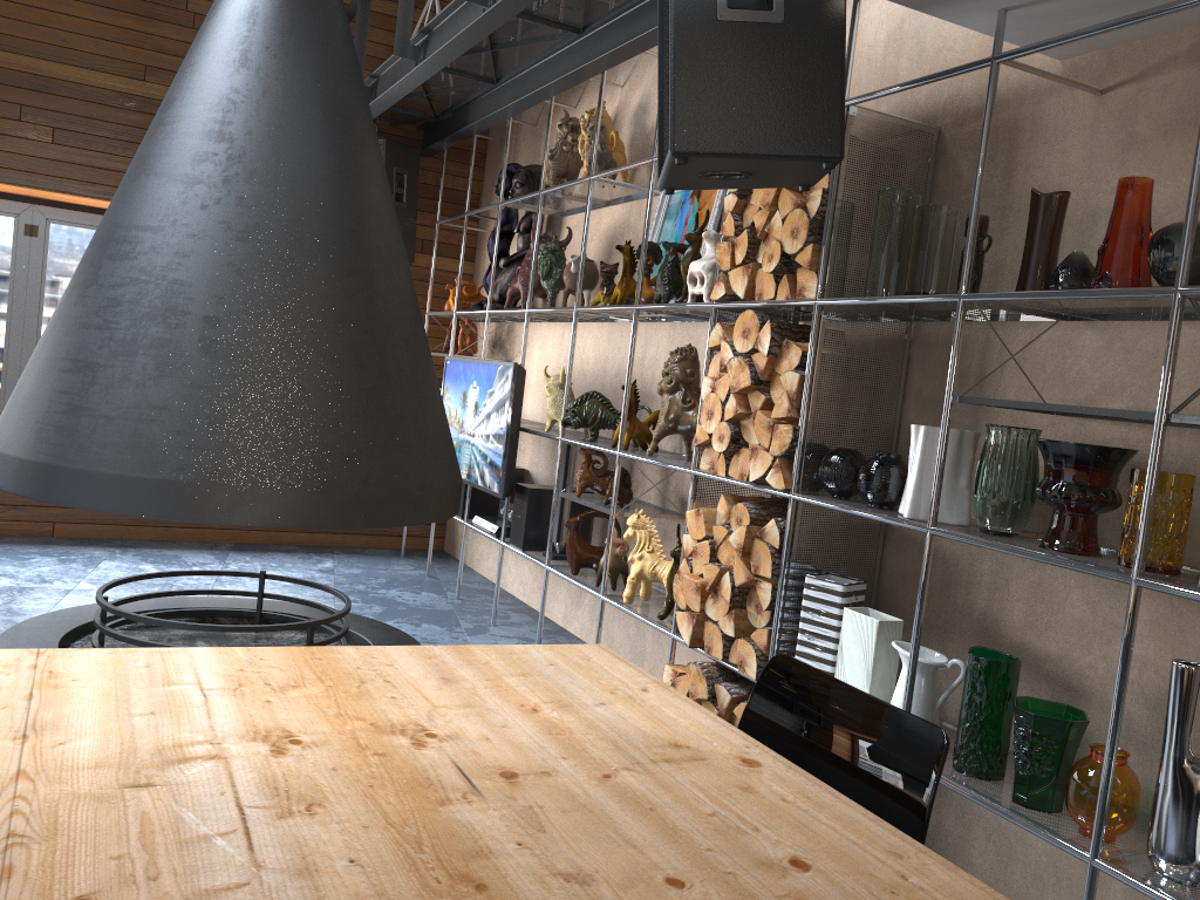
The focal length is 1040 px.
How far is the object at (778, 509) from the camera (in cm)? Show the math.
Edge pixels: (730, 515), (815, 507)
Actual size: about 27.7 cm
Size in pixels = sqrt((815 - 730)^2 + (515 - 507)^2) = 85 px
Distance = focal length * actual size / size in pixels = 1040 * 27.7 / 85 = 338.9 cm
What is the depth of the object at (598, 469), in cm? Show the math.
Edge pixels: (576, 472), (627, 472)
Actual size: about 22.1 cm
Size in pixels = 627 - 576 = 51 px
Distance = focal length * actual size / size in pixels = 1040 * 22.1 / 51 = 450.7 cm
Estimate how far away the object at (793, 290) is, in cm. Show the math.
Edge pixels: (755, 293), (823, 293)
Actual size: about 21.8 cm
Size in pixels = 823 - 755 = 68 px
Distance = focal length * actual size / size in pixels = 1040 * 21.8 / 68 = 333.4 cm
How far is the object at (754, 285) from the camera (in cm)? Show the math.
Edge pixels: (715, 283), (797, 281)
Actual size: about 28.1 cm
Size in pixels = sqrt((797 - 715)^2 + (283 - 281)^2) = 82 px
Distance = focal length * actual size / size in pixels = 1040 * 28.1 / 82 = 356.4 cm
